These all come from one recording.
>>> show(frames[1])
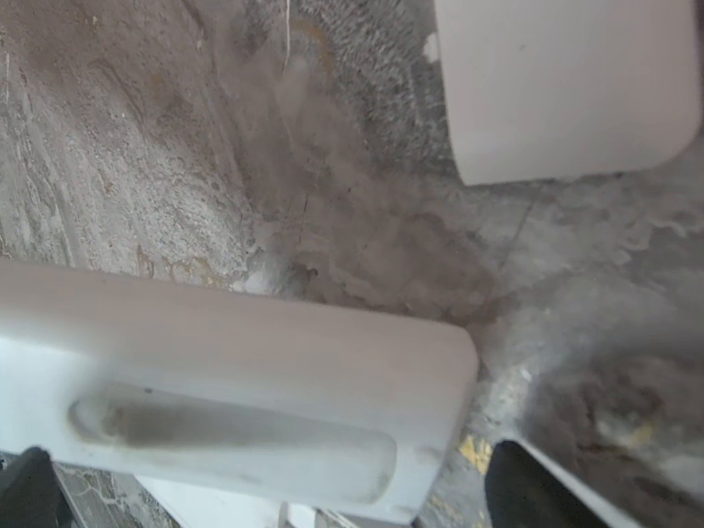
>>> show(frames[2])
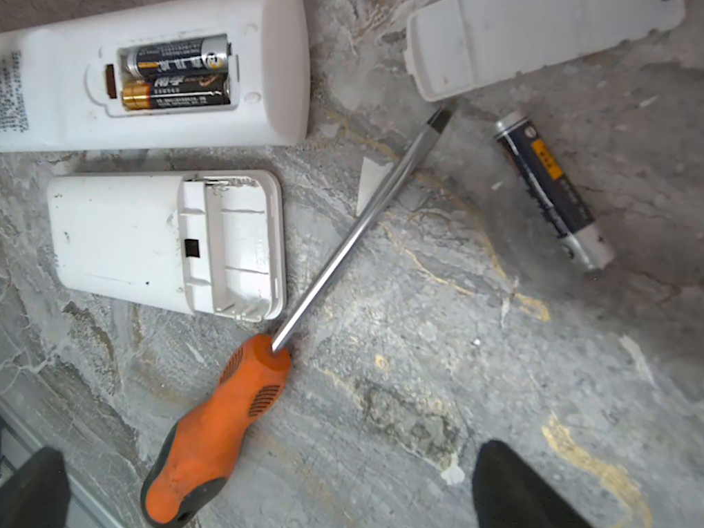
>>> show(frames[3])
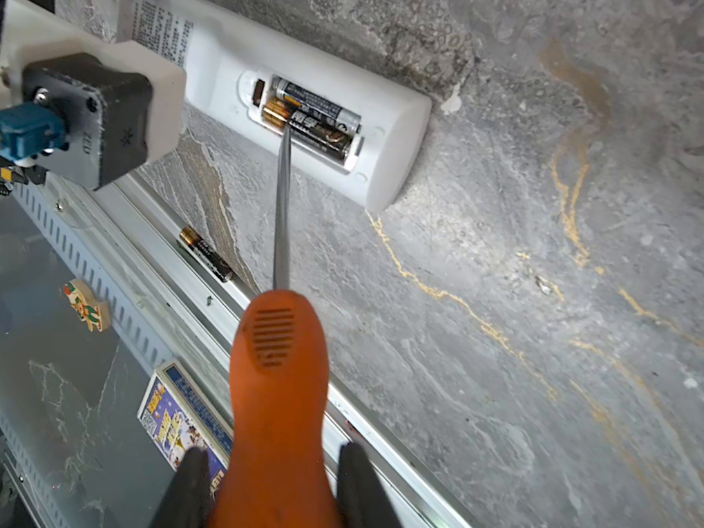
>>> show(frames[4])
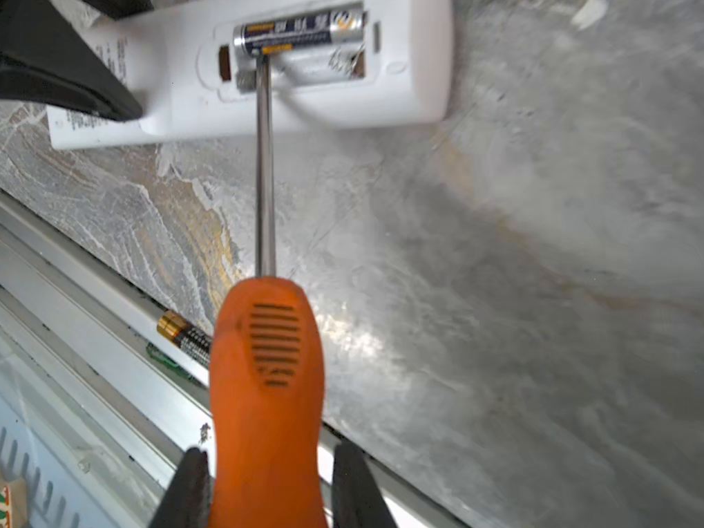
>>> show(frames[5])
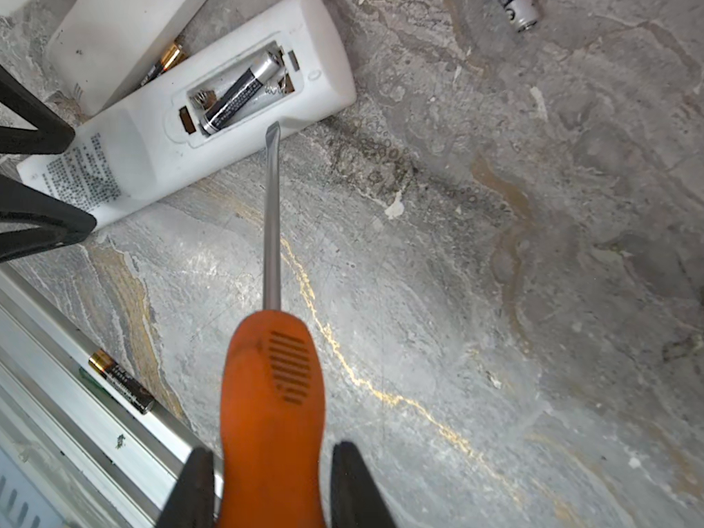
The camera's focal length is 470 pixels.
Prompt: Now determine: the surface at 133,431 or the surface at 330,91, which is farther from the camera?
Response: the surface at 133,431

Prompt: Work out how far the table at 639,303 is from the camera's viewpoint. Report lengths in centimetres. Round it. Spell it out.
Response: nineteen centimetres

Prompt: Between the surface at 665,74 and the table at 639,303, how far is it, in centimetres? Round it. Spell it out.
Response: eight centimetres

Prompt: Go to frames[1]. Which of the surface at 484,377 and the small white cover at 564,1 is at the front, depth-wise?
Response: the small white cover at 564,1

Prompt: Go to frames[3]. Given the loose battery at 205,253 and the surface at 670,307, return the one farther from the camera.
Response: the loose battery at 205,253

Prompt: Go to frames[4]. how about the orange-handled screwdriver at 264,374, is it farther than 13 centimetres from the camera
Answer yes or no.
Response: no

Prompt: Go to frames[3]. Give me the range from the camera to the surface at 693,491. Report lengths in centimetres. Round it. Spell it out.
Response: nineteen centimetres

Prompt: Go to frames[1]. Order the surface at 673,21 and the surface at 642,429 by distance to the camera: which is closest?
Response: the surface at 673,21

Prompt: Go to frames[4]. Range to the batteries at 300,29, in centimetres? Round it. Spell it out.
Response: fourteen centimetres

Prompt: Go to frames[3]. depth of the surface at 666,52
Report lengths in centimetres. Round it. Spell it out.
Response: sixteen centimetres

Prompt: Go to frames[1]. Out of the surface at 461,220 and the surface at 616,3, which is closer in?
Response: the surface at 616,3

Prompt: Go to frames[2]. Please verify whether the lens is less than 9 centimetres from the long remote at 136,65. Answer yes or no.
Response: no

